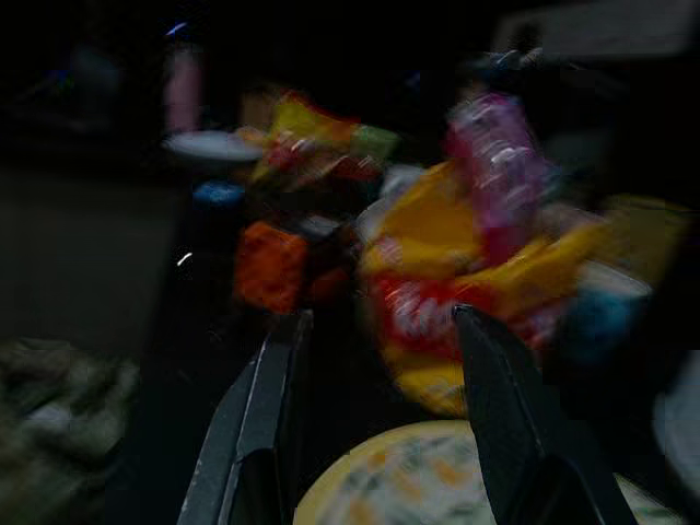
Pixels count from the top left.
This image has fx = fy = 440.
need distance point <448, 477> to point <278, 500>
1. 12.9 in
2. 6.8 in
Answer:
2
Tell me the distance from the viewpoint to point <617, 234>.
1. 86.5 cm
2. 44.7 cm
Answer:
2
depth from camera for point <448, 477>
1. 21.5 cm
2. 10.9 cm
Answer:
1
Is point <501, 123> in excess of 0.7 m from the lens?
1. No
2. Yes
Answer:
1
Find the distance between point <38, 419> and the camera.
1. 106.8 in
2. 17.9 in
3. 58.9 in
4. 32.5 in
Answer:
4
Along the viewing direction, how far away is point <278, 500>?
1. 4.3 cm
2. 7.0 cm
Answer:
2
